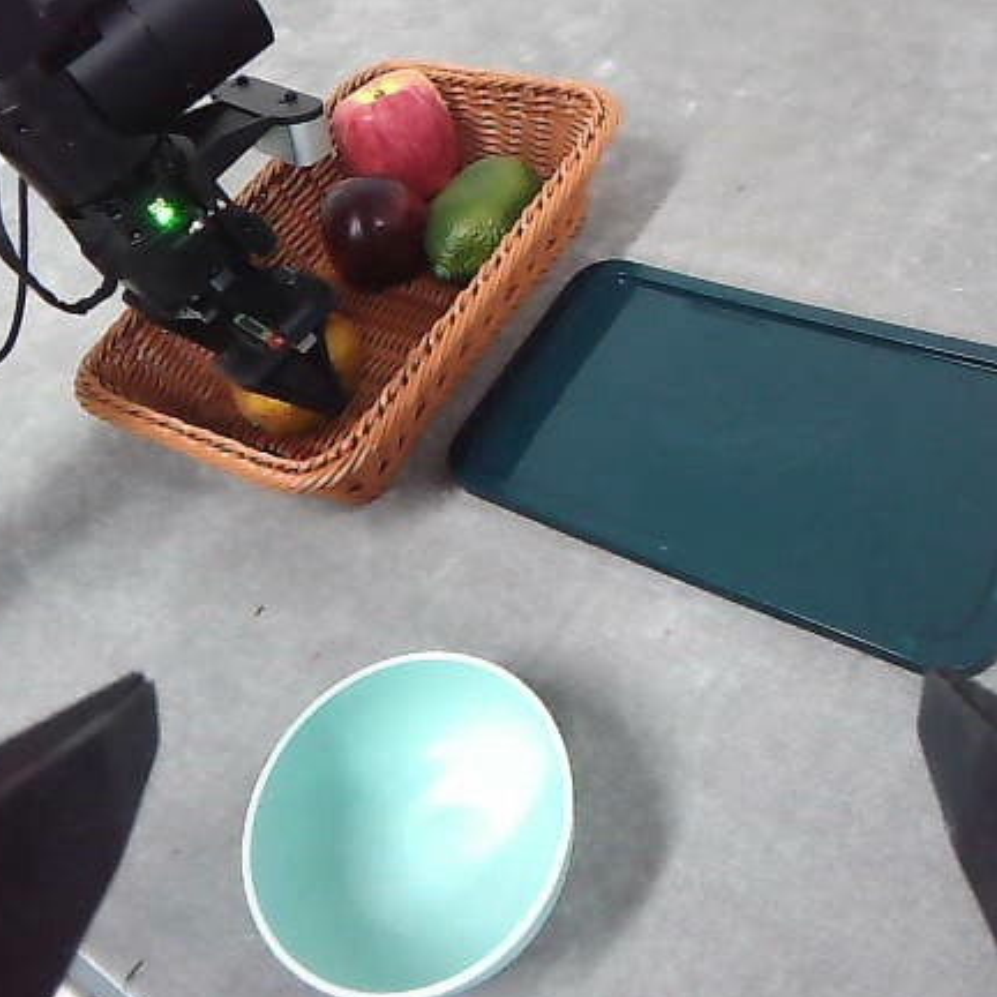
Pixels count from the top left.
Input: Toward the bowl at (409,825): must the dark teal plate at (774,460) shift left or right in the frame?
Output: Left.
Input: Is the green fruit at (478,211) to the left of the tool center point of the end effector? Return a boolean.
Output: True
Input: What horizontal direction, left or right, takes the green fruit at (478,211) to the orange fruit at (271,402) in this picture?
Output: Left.
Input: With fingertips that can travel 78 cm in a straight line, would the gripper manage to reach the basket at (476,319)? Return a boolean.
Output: True
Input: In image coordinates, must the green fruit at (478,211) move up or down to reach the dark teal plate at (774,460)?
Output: Down.
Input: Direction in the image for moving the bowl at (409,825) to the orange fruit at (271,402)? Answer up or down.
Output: Up.
